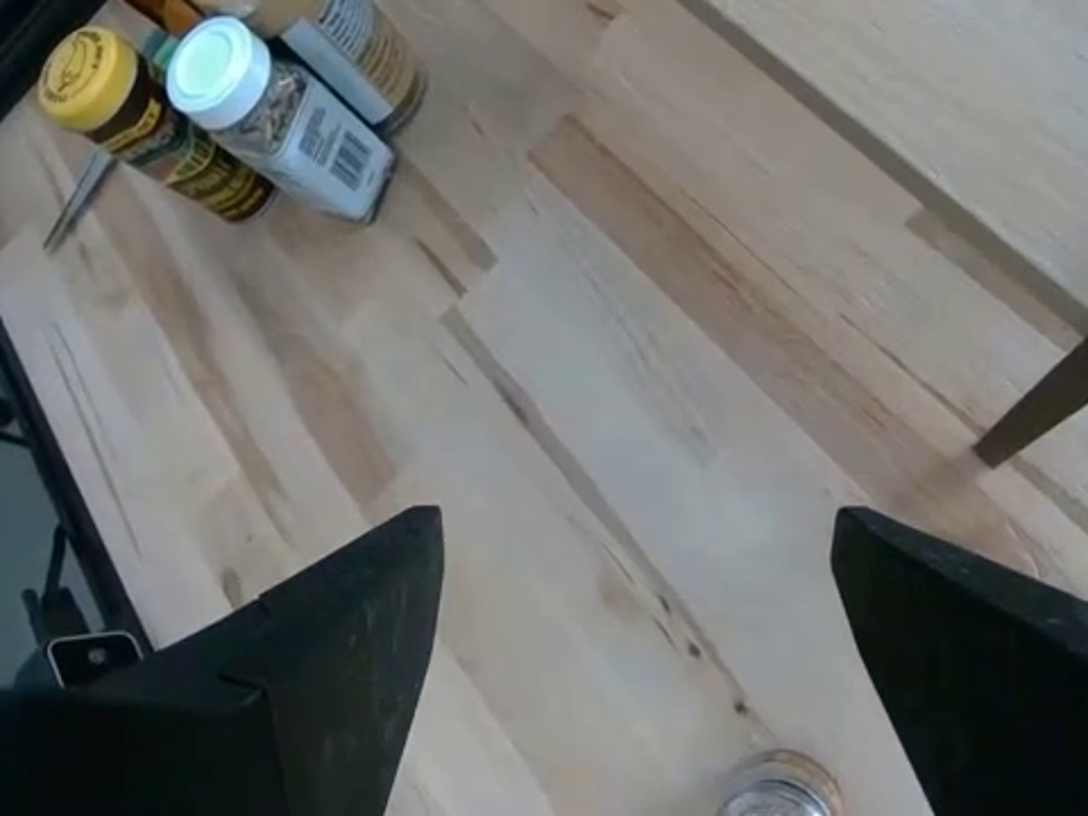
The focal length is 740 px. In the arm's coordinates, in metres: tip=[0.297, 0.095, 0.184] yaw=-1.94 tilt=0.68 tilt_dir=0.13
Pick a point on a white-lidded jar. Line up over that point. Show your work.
White-lidded jar: pixel (275, 116)
Going straight down, the gripper lands at: (783, 566)
Gap right in the picture ≈ -0.194 m
Gap up in the picture ≈ 0.190 m
Picture right, in the arm's axes = (cos(yaw), sin(yaw)) = (cos(-1.94), sin(-1.94)) = (-0.361, -0.933)
Picture up, in the arm's axes = (-sin(yaw), cos(yaw)) = (0.933, -0.361)
Move = gap right * picture right + gap up * picture up = -0.194 * (-0.361, -0.933) + 0.190 * (0.933, -0.361) = (0.247, 0.112) m
Target = tip + move = (0.297, 0.095) + (0.247, 0.112) = (0.544, 0.207) m
Length of the move = sqrt(0.247^2 + 0.112^2) = 0.271 m
Lined up before moving (within 0.02 m)? 0.271 >= 0.02, so no
